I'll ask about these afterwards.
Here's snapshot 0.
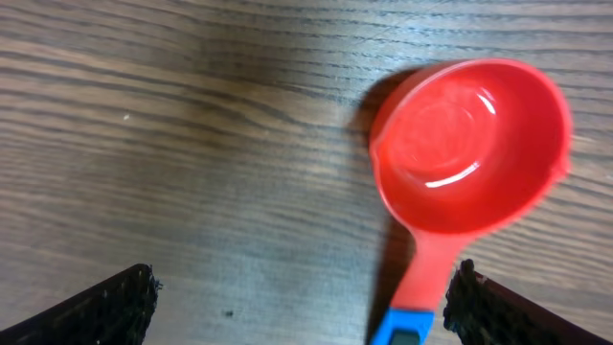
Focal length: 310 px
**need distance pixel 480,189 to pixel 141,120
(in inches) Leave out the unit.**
5.7

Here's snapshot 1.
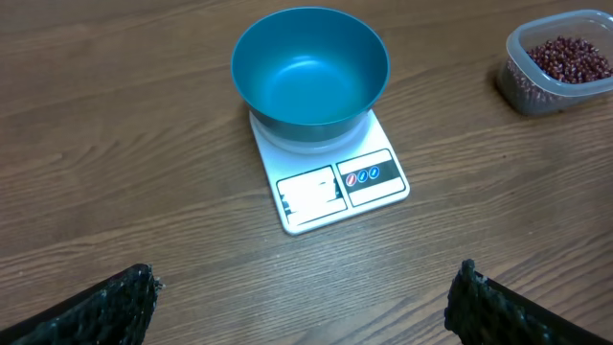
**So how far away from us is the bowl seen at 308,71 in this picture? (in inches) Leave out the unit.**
15.7

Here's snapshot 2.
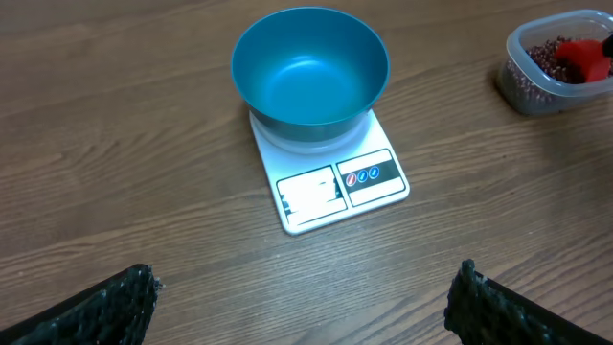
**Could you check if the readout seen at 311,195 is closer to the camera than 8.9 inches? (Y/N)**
N

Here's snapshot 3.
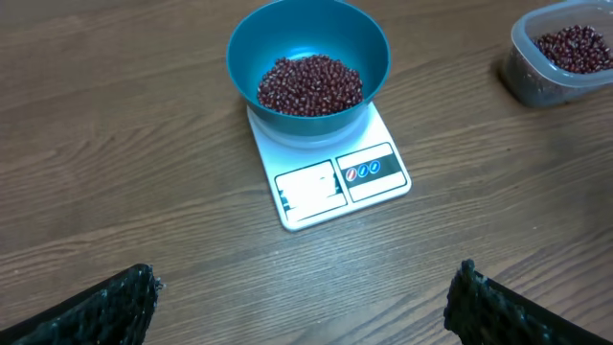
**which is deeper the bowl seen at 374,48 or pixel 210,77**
pixel 210,77

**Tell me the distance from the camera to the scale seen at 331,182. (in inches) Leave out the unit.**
13.7

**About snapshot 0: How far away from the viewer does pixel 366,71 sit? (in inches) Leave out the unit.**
5.0

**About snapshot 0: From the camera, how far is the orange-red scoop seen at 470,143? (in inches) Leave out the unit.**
5.1

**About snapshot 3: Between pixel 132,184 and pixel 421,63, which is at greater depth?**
pixel 421,63

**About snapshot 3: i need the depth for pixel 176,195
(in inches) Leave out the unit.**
14.2

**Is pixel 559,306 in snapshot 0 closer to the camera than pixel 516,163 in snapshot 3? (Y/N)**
Y

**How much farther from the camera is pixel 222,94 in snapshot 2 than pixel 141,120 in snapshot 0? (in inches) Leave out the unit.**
11.9

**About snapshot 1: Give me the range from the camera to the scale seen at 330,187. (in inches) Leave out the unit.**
13.9

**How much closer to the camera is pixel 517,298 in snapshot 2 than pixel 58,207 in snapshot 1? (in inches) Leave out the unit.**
11.3

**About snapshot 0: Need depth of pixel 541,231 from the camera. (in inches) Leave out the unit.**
5.7

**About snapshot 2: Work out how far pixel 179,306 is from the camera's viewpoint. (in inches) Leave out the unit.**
12.3

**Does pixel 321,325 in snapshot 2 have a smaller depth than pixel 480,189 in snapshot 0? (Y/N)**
N

